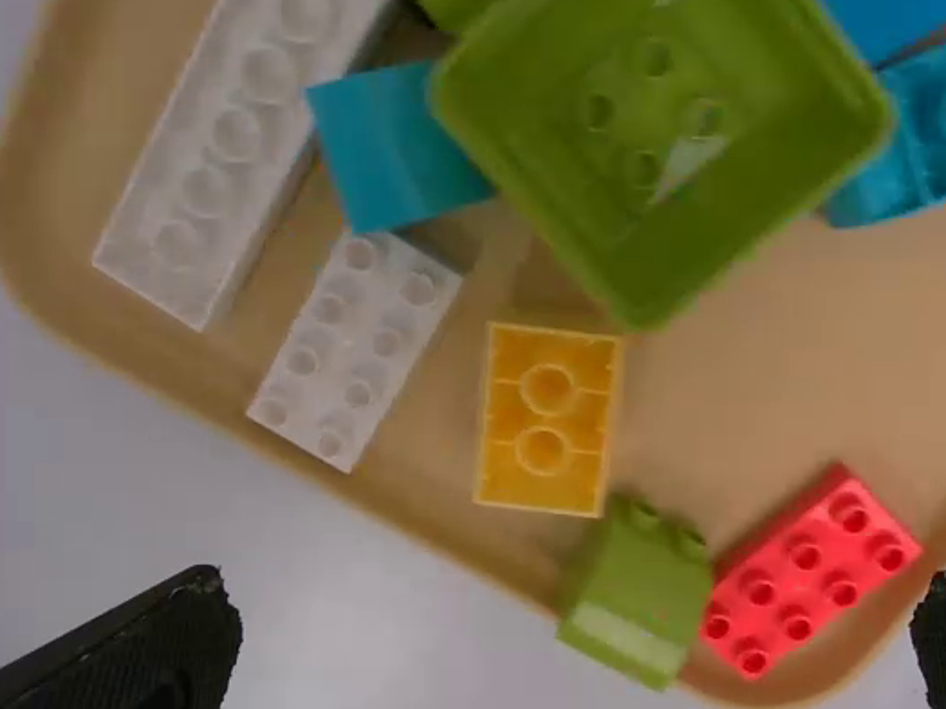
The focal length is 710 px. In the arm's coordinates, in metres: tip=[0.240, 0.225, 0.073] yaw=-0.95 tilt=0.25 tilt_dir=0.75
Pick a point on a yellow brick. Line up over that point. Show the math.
Yellow brick: pixel (546, 417)
Going straight down, the gripper lands at: (583, 426)
Offset right in the picture ≈ -0.009 m
Offset up in the picture ≈ 0.003 m
Picture right, in the arm's axes = (cos(yaw), sin(yaw)) = (cos(-0.95), sin(-0.95)) = (0.582, -0.813)
Picture up, in the arm's axes = (-sin(yaw), cos(yaw)) = (0.813, 0.582)
Move = offset right × picture right + offset up × picture up = -0.009 × (0.582, -0.813) + 0.003 × (0.813, 0.582) = (-0.003, 0.009) m
Goal = tip + move = (0.240, 0.225) + (-0.003, 0.009) = (0.237, 0.234) m
Distance to move = √((-0.003)² + 0.009²) = 0.009 m
Lined up to begin with (within 0.02 m)? 0.009 < 0.02, so yes
